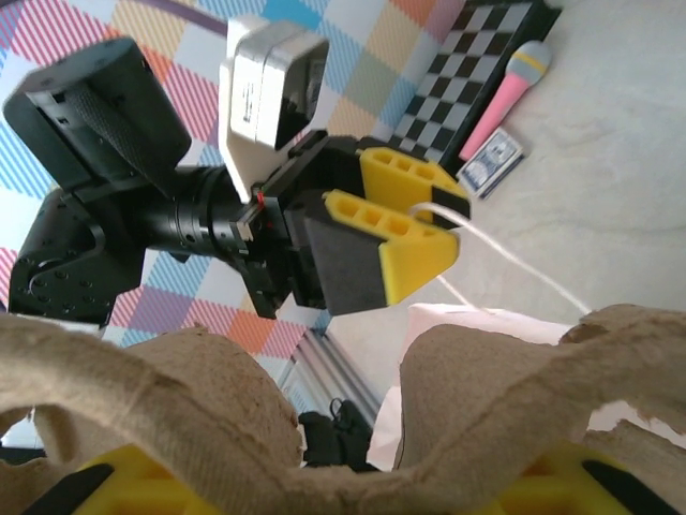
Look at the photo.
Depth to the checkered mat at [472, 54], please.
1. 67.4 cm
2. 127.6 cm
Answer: 1.
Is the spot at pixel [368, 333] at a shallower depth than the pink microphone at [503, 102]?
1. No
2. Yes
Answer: 1.
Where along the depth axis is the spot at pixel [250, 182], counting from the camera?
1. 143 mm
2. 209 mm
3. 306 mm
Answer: 2.
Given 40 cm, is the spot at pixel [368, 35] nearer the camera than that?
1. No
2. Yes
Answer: 1.
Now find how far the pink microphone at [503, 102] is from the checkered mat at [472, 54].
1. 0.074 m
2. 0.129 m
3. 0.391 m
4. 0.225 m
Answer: 2.
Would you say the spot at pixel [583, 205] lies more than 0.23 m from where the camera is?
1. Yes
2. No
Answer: 1.
